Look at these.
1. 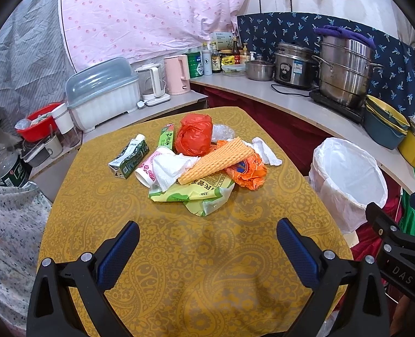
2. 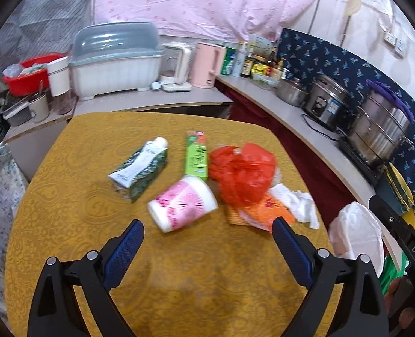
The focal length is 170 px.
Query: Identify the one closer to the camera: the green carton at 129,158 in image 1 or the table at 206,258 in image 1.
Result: table
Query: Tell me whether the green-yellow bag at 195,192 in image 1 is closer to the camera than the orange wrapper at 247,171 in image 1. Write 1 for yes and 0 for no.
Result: 1
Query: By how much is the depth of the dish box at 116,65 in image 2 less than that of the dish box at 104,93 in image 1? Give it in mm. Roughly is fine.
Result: 156
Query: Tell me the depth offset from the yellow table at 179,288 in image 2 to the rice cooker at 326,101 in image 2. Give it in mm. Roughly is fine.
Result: 463
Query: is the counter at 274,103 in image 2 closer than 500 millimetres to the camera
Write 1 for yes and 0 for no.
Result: 0
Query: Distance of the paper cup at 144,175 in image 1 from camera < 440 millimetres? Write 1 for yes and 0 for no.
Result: 1
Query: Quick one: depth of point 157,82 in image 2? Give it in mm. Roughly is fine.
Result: 640
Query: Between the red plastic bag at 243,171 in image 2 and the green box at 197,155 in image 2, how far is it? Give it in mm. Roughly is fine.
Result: 118
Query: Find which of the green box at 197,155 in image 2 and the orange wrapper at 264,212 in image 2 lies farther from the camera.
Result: green box
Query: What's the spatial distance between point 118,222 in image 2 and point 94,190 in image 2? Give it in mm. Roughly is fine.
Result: 84
